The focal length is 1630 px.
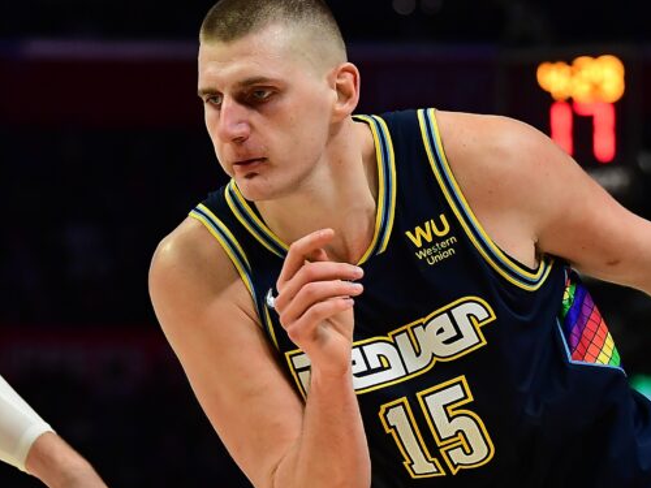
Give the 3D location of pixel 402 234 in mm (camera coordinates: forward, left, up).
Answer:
(3663, -174, 21)

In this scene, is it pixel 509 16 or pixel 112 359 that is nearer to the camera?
pixel 509 16

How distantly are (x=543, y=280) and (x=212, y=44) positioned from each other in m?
0.92

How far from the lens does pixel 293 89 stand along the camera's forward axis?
355 centimetres

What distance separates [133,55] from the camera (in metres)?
20.5

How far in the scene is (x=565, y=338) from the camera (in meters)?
3.75

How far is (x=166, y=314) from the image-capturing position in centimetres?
369

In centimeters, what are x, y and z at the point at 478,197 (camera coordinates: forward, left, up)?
(368, -35, 11)

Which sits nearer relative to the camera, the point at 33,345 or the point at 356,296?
the point at 356,296

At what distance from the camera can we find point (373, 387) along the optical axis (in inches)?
142

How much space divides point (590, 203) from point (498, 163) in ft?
0.81

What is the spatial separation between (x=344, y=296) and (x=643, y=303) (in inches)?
230

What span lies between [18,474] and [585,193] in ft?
51.9

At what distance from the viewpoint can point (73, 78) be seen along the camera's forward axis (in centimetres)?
2054

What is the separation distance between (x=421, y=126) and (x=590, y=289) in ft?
16.7

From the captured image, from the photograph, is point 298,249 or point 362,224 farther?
point 362,224

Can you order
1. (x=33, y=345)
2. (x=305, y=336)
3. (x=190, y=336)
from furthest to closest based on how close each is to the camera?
1. (x=33, y=345)
2. (x=190, y=336)
3. (x=305, y=336)

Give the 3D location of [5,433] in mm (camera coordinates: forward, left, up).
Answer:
(3818, 745, -444)

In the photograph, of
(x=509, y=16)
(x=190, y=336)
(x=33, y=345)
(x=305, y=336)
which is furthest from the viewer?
(x=33, y=345)

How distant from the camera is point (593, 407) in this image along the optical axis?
3.71m

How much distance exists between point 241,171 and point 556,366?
86 cm

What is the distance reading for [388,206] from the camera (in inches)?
145

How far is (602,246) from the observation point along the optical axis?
12.4 feet
